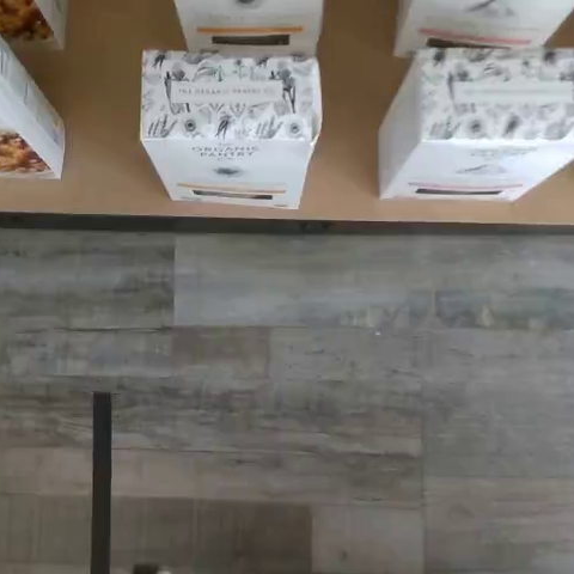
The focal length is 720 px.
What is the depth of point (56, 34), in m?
0.672
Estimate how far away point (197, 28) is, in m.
0.627
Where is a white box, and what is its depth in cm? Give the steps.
Location: (229, 124)
Edges: (141, 126), (318, 134)
Span in the image = sqrt((318 - 141)**2 + (134 - 126)**2) = 177 px
True span ~ 12.1 cm
Depth = focal length * true span / span in the image = 720 * 12.1 / 177 = 49.2 cm
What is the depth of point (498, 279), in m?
0.720
